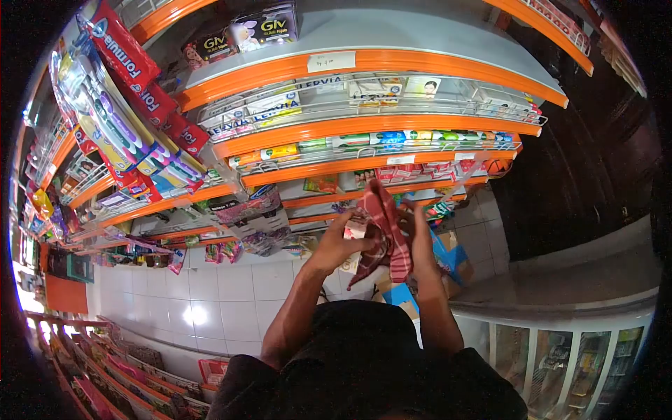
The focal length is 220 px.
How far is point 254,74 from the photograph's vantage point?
24.2 cm

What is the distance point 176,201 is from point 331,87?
0.525 metres

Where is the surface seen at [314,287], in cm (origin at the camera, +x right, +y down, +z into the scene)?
(-4.7, 13.9, 38.3)

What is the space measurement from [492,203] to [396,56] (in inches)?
65.42

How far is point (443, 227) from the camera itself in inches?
54.70

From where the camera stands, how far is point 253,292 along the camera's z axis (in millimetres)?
1335

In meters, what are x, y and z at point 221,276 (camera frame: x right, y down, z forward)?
(-0.847, 0.462, 1.342)

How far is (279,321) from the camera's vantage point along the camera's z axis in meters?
0.368

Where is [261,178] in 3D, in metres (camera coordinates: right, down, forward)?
(-0.202, -0.089, 0.530)

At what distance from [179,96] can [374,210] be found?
15.05 inches

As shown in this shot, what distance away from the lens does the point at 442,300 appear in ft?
1.168

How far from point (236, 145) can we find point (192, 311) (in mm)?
1636

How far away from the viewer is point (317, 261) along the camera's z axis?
368 mm

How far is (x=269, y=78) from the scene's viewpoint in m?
0.259

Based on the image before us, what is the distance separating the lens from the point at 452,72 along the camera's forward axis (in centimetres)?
24.4

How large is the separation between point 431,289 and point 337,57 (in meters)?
0.412

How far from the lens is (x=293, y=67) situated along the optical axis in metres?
0.246

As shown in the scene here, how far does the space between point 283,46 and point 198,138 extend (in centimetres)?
21.6
